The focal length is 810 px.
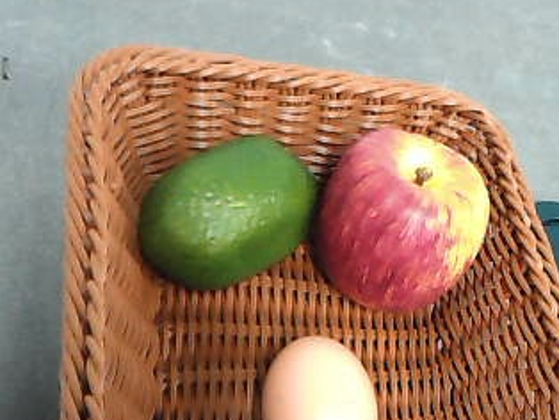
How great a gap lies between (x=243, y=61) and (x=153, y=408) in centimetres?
15.4

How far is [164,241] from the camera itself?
314 millimetres

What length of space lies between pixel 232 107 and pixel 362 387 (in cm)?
14.3

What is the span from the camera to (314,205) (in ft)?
1.133

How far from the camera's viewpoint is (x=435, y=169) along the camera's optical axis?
331 millimetres

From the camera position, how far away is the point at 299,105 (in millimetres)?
372

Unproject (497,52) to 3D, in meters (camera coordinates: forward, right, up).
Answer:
(0.527, 0.141, 0.102)

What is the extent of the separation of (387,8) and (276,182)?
0.242 metres

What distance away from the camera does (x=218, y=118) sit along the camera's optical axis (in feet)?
1.217

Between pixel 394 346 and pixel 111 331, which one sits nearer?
pixel 111 331

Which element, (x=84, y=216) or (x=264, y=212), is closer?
(x=84, y=216)

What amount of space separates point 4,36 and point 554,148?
0.311m

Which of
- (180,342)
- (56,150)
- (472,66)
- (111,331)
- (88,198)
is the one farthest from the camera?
(472,66)

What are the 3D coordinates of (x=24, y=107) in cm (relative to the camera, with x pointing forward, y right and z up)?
(40.2, -12.1, 4.8)

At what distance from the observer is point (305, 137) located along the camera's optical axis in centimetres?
38.3

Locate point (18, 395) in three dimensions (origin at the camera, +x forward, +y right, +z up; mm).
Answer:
(313, -100, -72)

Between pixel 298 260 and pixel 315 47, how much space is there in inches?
6.47

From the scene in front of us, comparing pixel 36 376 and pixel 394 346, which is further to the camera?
pixel 394 346

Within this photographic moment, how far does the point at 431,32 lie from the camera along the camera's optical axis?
52.2 cm

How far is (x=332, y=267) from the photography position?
1.131ft

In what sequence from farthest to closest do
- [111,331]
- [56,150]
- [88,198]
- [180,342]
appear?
1. [56,150]
2. [180,342]
3. [88,198]
4. [111,331]

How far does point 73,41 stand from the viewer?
0.437 meters

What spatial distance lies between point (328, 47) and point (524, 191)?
174mm
